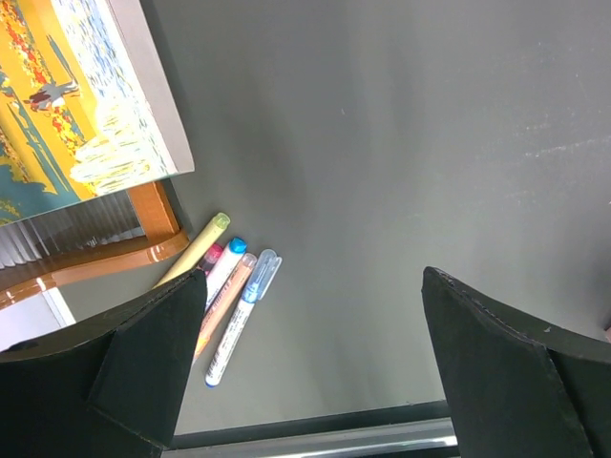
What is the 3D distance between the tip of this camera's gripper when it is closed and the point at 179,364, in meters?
0.058

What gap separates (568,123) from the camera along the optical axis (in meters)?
0.221

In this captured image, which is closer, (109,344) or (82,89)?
(109,344)

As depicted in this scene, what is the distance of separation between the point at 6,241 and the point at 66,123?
143 millimetres

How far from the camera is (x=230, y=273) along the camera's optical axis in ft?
0.883

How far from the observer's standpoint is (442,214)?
0.811 feet

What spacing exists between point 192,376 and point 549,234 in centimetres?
29.4

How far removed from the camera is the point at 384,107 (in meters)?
0.227

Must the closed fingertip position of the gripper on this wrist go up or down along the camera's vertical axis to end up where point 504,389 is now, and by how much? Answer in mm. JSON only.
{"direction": "down", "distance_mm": 17}

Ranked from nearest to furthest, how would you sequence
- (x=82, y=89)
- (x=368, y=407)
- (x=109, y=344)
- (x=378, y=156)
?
1. (x=109, y=344)
2. (x=82, y=89)
3. (x=378, y=156)
4. (x=368, y=407)

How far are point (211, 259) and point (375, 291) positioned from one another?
4.74 inches

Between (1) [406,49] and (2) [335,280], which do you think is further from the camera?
(2) [335,280]

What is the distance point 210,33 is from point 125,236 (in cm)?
15.1

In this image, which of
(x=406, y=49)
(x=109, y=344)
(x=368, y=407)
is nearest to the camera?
(x=109, y=344)

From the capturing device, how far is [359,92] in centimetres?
22.5

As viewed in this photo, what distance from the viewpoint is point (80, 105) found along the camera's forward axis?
7.59 inches

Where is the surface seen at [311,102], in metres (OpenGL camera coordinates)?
(0.001, 0.078, -0.229)

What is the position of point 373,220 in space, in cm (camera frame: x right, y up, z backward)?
(4.3, 0.6, -25.3)

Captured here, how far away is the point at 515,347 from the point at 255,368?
26.0cm

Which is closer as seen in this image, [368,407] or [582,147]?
[582,147]

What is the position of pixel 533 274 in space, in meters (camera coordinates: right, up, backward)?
(0.155, -0.031, -0.257)

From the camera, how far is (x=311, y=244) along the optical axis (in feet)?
0.862

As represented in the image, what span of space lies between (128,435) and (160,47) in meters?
0.217

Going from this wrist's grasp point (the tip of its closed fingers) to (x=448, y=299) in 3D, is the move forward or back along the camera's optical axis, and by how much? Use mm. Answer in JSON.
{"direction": "back", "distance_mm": 30}

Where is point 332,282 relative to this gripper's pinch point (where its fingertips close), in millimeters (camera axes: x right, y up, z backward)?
(15, -20, -123)

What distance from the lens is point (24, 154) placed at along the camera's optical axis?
20.6 cm

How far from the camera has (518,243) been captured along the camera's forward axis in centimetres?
25.0
